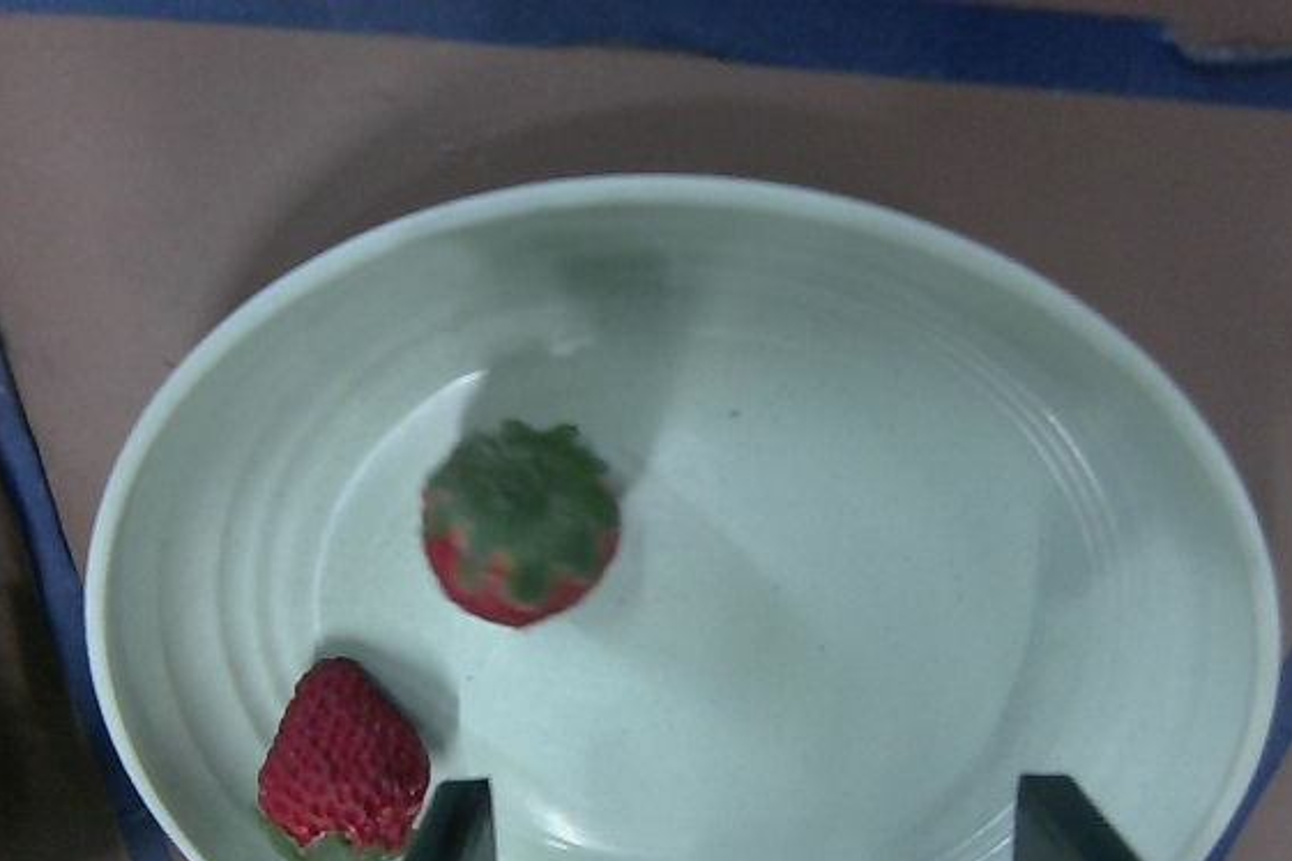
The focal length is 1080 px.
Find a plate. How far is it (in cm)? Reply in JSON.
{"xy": [943, 553], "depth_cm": 18.0}
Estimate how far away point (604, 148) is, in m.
0.150
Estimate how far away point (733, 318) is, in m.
0.153
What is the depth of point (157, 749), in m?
0.194
